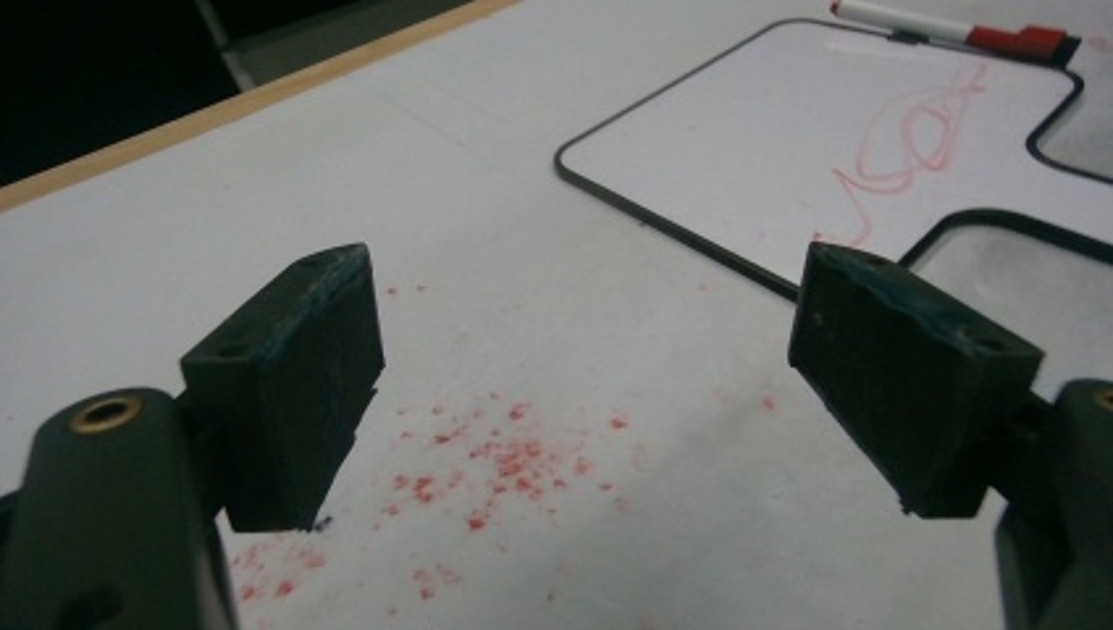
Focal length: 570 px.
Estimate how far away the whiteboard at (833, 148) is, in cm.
24.7
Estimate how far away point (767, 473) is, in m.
0.16
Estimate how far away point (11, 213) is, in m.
0.32
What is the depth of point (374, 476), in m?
0.17
